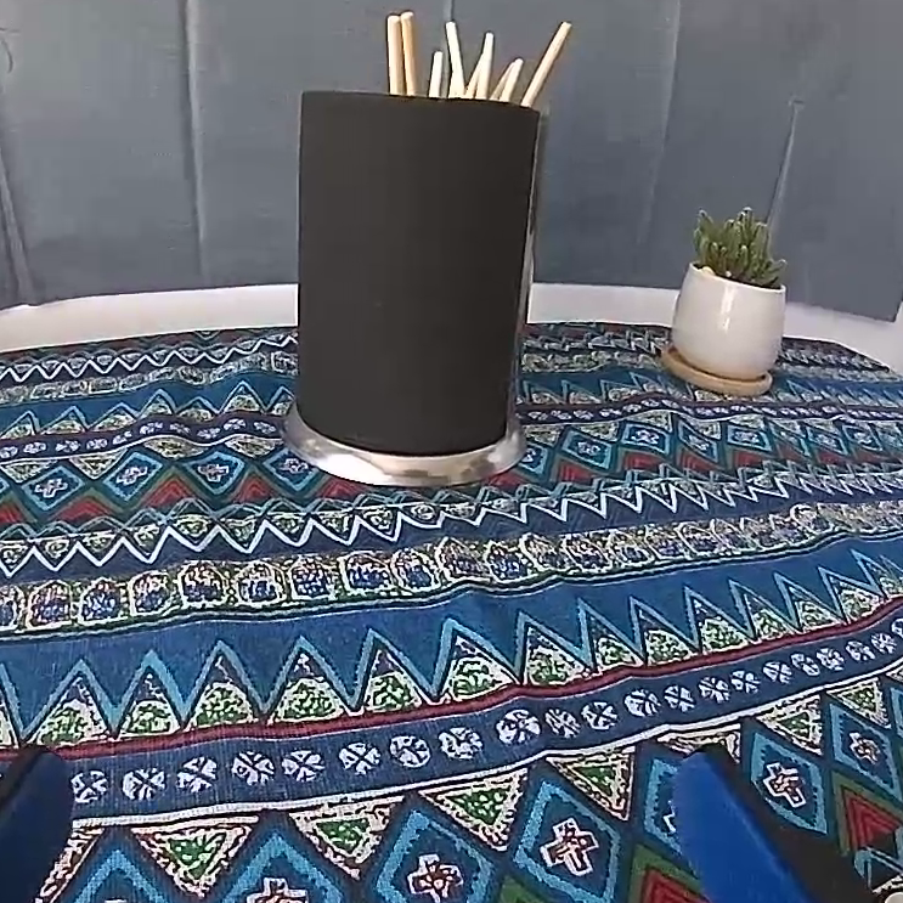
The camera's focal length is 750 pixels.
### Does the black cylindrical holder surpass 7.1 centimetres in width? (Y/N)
Y.

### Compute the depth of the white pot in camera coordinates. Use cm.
43 centimetres.

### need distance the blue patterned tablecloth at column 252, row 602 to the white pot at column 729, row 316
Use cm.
37 centimetres.

